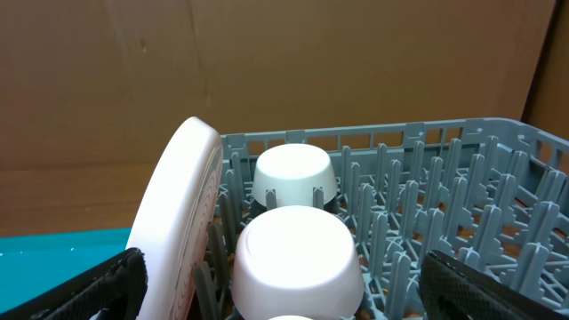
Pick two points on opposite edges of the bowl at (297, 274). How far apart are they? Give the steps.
Real size: about 9.9 cm
Edge pixels: (234, 263), (358, 263)
Size in pixels = 358 - 234 = 124 px
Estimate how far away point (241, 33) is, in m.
0.525
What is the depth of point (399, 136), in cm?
46.4
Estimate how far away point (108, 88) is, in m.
0.568
